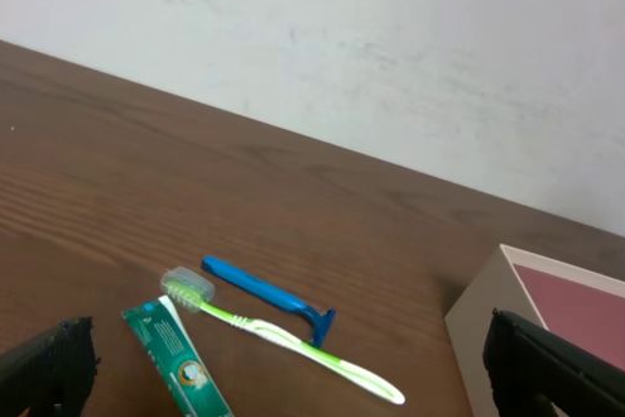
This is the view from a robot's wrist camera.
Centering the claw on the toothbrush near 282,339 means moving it 1 mm to the right and 151 mm down.
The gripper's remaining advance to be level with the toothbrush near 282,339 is 145 mm.
